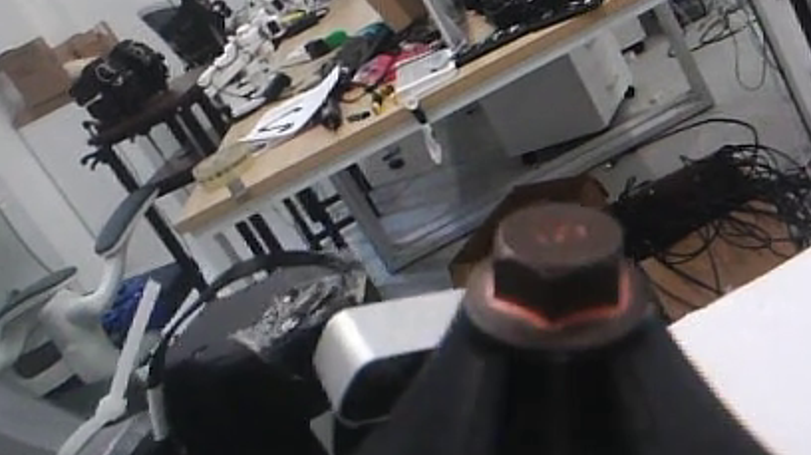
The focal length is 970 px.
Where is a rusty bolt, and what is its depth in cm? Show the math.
Pixel: (559, 253)
Edges: (491, 263), (623, 263)
Size in pixels = 623 - 491 = 132 px
True size ≈ 1.4 cm
Distance from the camera = focal length · true size / size in pixels = 970 · 1.4 / 132 = 10.3 cm
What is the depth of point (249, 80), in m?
2.444
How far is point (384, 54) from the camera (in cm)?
216.7
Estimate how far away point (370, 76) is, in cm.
203.5
